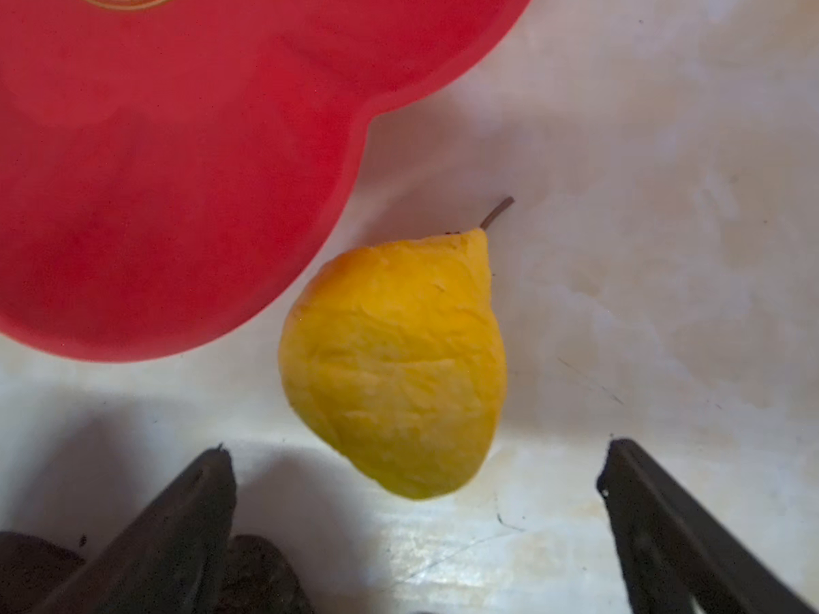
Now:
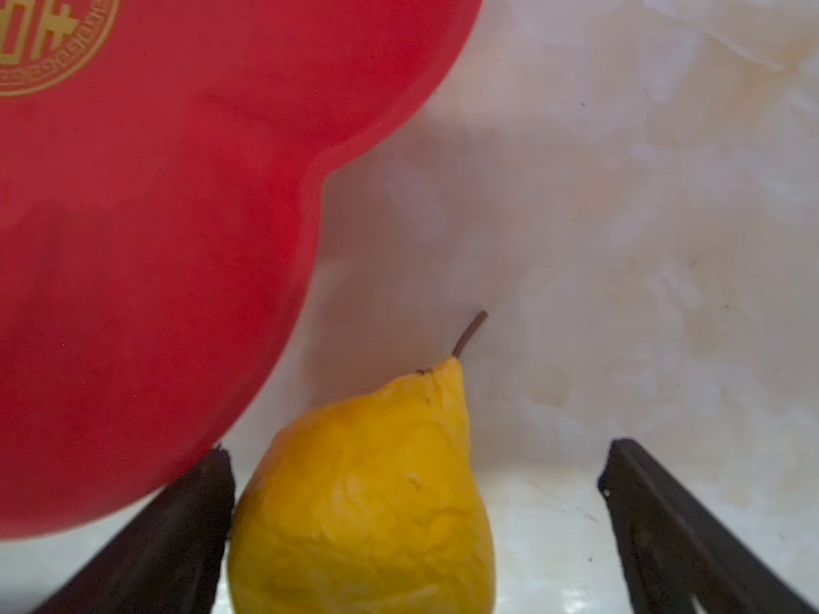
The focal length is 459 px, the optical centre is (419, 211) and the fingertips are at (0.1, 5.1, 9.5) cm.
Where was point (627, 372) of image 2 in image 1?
[661, 272]
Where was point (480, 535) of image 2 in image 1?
[493, 341]
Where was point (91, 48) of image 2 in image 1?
out of view
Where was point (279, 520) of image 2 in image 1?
[324, 303]
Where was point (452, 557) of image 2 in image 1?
[468, 343]
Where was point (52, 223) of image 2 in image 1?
[135, 124]
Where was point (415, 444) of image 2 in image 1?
[442, 266]
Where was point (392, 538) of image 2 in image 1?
[417, 318]
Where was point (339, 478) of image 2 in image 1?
[375, 276]
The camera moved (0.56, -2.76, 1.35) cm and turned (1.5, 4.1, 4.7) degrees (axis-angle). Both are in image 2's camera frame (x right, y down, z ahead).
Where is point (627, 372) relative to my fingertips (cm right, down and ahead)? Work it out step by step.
In image 1: (661, 272)
Lens distortion: small
Corrected for the turn = (661, 272) rotated by (-1.5, -4.1, -4.7) degrees = (626, 264)
Parallax in y = 264 - 372 = -108 px
Pixels from centre = 264 - 211 = 53 px
Depth = (focal length * move down - pixels from centre * move ahead) / parallax = (459 * (-2.76) - 53 * 1.35) / (-108) = (-1266.84 - 71.55) / (-108) = -1338.39 / (-108) = 12.4 cm
Right of the camera ~ 5.7 cm
Down from the camera ~ 4.1 cm
From the fingertips = (right, down, depth) - fingertips = (5.7, 4.1, 12.4) - (0.1, 5.1, 9.5) = (5.6, -1.0, 2.9) cm
Between the fingers? no
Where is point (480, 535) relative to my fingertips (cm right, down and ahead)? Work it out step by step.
In image 1: (493, 341)
Lens distortion: small
Corrected for the turn = (493, 341) rotated by (-1.5, -4.1, -4.7) degrees = (471, 348)
Parallax in y = 348 - 535 = -187 px
Pixels from centre = 348 - 211 = 137 px
Depth = (focal length * move down - pixels from centre * move ahead) / parallax = (459 * (-2.76) - 137 * 1.35) / (-187) = (-1266.84 - 184.95) / (-187) = -1451.79 / (-187) = 7.8 cm
Right of the camera ~ 1.0 cm
Down from the camera ~ 5.2 cm
From the fingertips = (right, down, depth) - fingertips = (1.0, 5.2, 7.8) - (0.1, 5.1, 9.5) = (0.9, 0.1, -1.7) cm
Between the fingers? yes
